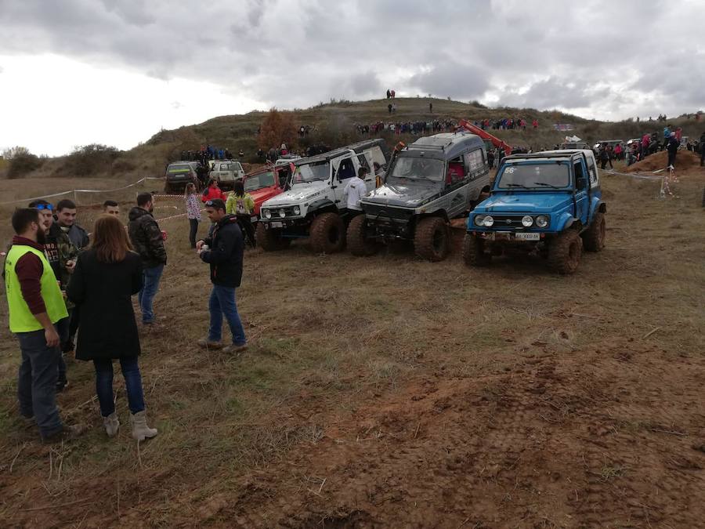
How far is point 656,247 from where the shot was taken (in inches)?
371

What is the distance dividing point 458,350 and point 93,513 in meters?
3.42

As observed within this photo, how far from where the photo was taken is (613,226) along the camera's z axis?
465 inches

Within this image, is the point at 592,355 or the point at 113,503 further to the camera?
the point at 592,355

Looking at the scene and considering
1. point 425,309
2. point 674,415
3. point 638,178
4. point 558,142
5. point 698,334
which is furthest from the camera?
point 558,142

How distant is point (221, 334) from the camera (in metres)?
5.32

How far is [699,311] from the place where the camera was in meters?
5.94

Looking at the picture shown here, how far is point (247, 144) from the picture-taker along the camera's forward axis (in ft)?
130

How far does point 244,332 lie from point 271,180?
799 centimetres

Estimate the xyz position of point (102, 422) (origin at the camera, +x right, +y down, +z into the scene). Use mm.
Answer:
(-1955, 1236, 3926)

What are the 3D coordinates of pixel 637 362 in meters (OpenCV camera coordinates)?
(2.57, 0.88, 4.54)

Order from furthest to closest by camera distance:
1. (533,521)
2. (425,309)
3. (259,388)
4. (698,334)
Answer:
1. (425,309)
2. (698,334)
3. (259,388)
4. (533,521)

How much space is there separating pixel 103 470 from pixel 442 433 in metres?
2.28

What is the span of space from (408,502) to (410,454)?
424 millimetres

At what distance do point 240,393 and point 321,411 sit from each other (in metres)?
0.81

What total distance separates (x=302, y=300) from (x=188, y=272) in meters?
3.20

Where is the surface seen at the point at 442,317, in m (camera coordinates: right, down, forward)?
(1.10, 0.64, 6.12)

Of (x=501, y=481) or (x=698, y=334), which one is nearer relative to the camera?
(x=501, y=481)

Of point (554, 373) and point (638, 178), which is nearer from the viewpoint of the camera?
point (554, 373)

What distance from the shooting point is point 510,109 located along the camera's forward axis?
181 ft

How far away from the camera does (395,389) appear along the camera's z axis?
170 inches

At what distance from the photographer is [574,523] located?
2.61m

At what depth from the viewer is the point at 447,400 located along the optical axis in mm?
3885
